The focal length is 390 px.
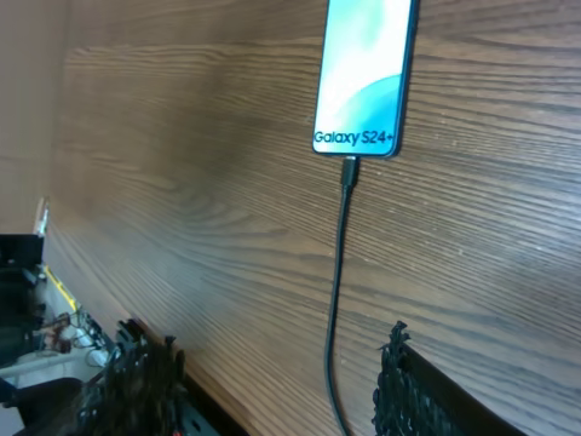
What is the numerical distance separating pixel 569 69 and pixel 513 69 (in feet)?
0.091

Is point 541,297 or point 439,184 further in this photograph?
point 439,184

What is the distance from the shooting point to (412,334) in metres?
0.272

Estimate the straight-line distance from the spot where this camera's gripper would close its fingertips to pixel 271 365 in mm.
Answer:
283

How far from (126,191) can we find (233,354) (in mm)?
297

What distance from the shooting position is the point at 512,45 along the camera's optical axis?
0.233 metres

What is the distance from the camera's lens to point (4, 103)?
69.5 centimetres

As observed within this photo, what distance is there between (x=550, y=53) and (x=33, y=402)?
1.475 feet

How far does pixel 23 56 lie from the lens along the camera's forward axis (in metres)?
0.698

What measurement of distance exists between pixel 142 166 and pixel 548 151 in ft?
1.522

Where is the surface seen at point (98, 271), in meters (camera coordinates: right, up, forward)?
(-0.307, -0.086, 0.617)

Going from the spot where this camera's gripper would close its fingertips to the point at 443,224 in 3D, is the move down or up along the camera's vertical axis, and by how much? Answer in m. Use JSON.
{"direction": "up", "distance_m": 0.030}

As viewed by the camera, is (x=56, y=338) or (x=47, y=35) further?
(x=56, y=338)

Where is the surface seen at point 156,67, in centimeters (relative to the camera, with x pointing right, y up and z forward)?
(-17.4, 19.6, 50.4)

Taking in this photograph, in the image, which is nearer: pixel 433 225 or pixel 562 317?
pixel 562 317

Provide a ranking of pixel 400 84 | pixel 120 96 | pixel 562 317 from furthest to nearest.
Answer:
pixel 120 96 → pixel 400 84 → pixel 562 317

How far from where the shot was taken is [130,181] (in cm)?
55.0

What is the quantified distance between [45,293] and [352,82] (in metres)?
3.754

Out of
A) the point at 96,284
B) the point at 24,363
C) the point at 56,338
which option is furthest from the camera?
the point at 56,338

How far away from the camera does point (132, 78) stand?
0.551 metres

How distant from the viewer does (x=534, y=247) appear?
0.738 feet

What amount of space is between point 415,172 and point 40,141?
2.507 ft

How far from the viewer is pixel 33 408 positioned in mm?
316

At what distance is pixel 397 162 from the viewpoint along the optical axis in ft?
0.922

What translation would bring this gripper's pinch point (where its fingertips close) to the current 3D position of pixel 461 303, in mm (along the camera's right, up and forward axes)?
(111, -20, 156)

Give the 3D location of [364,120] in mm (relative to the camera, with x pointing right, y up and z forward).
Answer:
(54, 71, 288)

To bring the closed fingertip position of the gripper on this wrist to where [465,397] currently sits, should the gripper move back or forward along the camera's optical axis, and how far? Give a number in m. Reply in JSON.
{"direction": "back", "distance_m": 0.028}
